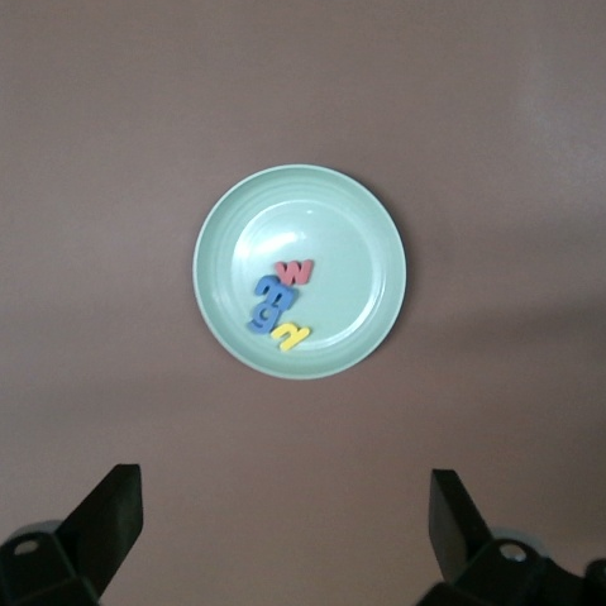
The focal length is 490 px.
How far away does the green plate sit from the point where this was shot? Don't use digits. Forty-seven centimetres.
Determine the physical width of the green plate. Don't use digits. Twenty centimetres.
